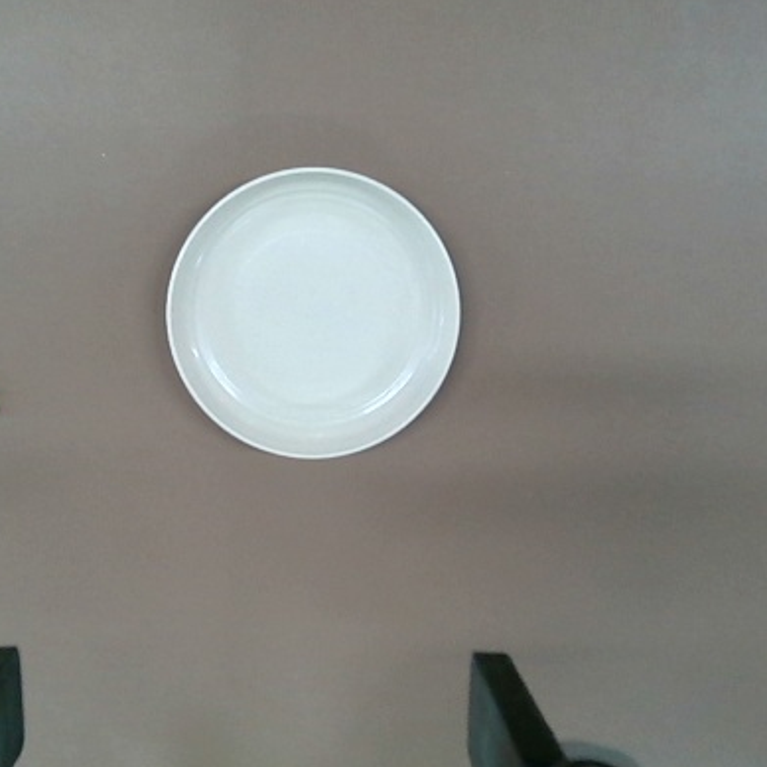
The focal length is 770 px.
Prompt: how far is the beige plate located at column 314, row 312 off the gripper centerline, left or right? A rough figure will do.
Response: 2 cm right

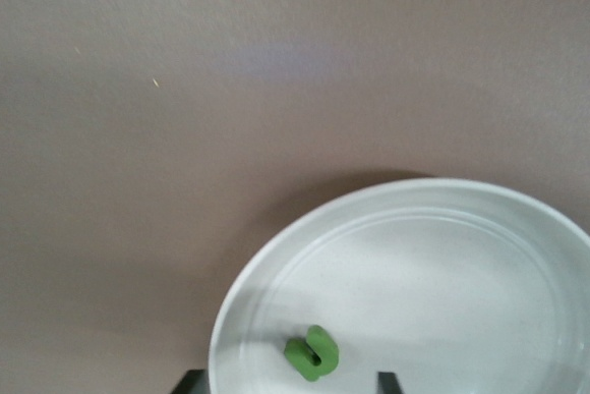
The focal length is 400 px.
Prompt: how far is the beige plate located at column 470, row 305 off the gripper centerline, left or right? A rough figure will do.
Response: 9 cm right

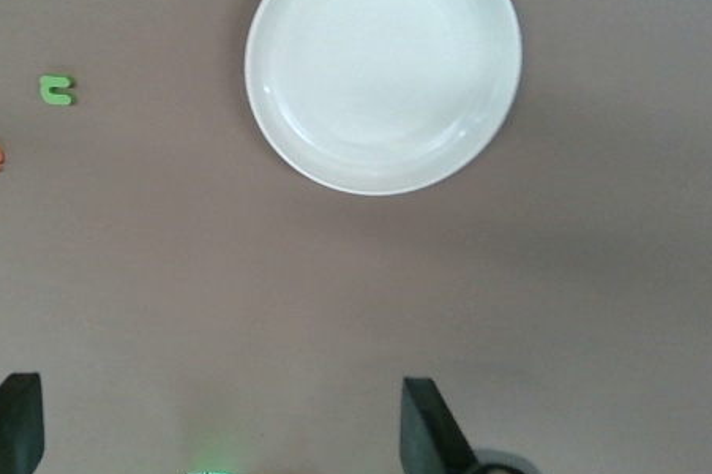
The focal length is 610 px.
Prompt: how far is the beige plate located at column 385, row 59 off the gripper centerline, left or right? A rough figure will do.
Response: 10 cm right

